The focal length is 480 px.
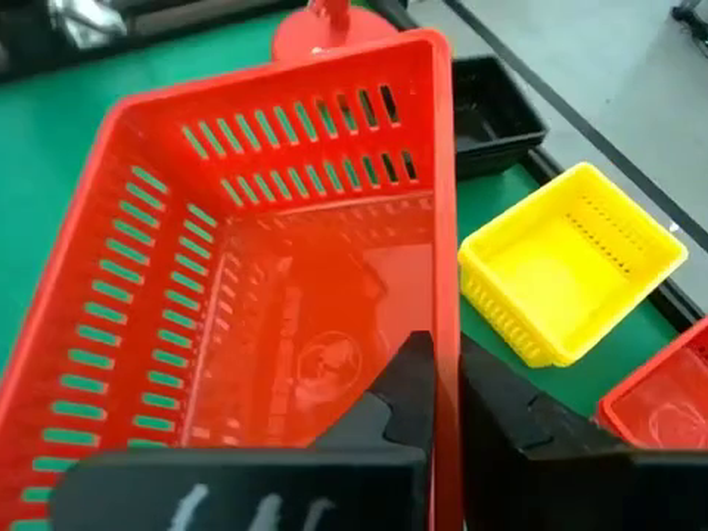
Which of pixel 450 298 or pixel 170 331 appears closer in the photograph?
pixel 450 298

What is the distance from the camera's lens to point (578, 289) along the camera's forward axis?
396 millimetres

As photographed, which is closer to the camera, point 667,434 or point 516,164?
point 667,434

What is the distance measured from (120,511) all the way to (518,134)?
468 mm

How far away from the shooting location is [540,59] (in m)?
1.88

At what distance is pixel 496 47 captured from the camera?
6.190 ft

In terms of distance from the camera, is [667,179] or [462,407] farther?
[667,179]

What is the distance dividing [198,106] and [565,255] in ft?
1.16

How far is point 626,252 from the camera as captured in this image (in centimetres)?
39.1

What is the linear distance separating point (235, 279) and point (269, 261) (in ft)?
0.04

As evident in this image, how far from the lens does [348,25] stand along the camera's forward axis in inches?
19.78

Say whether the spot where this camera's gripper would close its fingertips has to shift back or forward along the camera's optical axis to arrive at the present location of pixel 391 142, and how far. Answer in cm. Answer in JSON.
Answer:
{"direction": "forward", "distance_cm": 4.5}

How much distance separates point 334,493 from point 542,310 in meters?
0.38

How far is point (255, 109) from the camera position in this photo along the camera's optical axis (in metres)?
0.15

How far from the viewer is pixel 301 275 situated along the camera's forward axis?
171mm

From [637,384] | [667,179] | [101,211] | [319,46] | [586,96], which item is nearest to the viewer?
[101,211]

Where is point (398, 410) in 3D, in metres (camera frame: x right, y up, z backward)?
(0.006, -0.020, -0.067)

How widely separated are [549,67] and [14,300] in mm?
1996

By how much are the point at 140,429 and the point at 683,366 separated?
401 millimetres

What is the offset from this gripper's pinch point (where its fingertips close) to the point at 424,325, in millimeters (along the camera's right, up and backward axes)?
(4, 0, -40)

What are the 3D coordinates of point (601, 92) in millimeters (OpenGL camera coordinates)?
(975, 684, -1814)

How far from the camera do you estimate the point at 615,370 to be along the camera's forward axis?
1.233 feet

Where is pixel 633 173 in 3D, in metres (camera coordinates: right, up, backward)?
(0.987, 0.326, -1.615)

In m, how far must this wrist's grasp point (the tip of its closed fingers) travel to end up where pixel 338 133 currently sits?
0.08

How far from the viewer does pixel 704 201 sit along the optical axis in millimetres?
1577

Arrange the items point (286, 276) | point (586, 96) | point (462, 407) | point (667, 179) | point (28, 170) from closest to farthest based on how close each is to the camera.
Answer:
1. point (462, 407)
2. point (286, 276)
3. point (28, 170)
4. point (667, 179)
5. point (586, 96)

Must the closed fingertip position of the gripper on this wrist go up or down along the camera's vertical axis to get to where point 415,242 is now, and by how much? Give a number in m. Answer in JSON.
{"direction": "up", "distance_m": 0.027}
